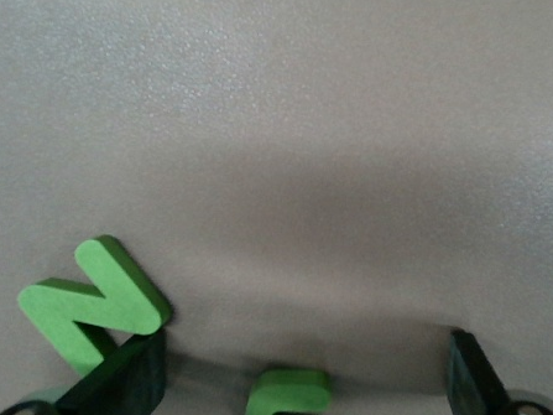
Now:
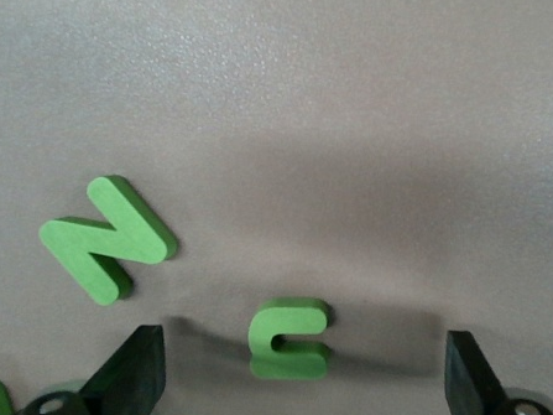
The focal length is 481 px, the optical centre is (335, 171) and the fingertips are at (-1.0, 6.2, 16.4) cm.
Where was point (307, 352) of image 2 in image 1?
out of view
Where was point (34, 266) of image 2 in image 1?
[8, 331]
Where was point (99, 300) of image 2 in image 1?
[82, 373]
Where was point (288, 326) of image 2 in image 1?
[289, 403]
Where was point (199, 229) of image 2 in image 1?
[195, 291]
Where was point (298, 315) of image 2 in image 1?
[300, 392]
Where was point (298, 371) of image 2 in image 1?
out of view
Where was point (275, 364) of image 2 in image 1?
out of view
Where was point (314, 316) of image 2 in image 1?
[317, 393]
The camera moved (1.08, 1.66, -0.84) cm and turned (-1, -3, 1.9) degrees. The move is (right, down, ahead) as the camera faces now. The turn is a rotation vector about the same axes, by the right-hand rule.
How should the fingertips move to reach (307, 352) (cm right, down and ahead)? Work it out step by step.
Same point in image 1: out of view, so can't triangulate
Depth ≈ 14.7 cm
Right of the camera = (x - centre x) · depth / focal length = (307 - 335) · 14.7 / 481 = -0.9 cm
Down from the camera = (y - centre y) · depth / focal length = (352 - 171) · 14.7 / 481 = 5.5 cm
From the fingertips = (right, down, depth) - fingertips = (-0.9, 5.5, 14.7) - (-1.0, 6.2, 16.4) = (0.1, -0.7, -1.7) cm
Is that point where the fingertips would close? yes
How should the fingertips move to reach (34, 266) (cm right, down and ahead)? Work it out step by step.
Same point in image 1: (8, 331)
Lens distortion: small
With the camera's turn undone = (8, 331) rotated by (1, 3, -1.9) degrees = (50, 327)
Shift in y = 327 - 266 = 61 px
Pixels from centre = 327 - 171 = 156 px
Depth = (focal length · move down - pixels from centre · move ahead) / shift = (481 · 1.66 - 156 · (-0.84)) / 61 = (798.46 - (-131.04)) / 61 = 929.5 / 61 = 15.2 cm
Right of the camera = (x - centre x) · depth / focal length = (34 - 335) · 15.2 / 481 = -9.5 cm
Down from the camera = (y - centre y) · depth / focal length = (266 - 171) · 15.2 / 481 = 3.0 cm
From the fingertips = (right, down, depth) - fingertips = (-9.5, 3.0, 15.2) - (-1.0, 6.2, 16.4) = (-8.5, -3.2, -1.2) cm
Is that point where the fingertips would close? no
